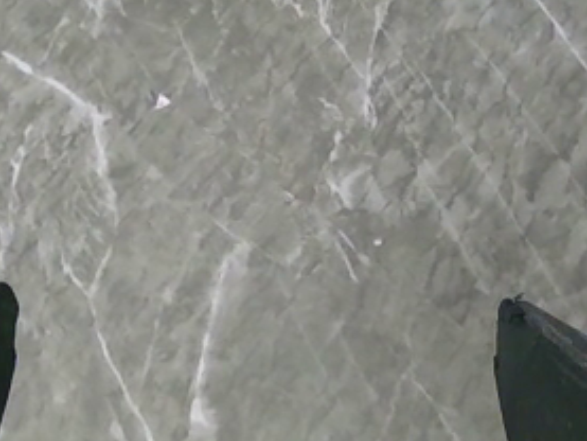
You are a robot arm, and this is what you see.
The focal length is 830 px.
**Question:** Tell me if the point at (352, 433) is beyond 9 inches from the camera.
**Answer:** Yes.

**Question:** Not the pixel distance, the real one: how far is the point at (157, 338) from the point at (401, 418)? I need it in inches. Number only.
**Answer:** 5.1

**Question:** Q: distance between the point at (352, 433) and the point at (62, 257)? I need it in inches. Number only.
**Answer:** 7.5

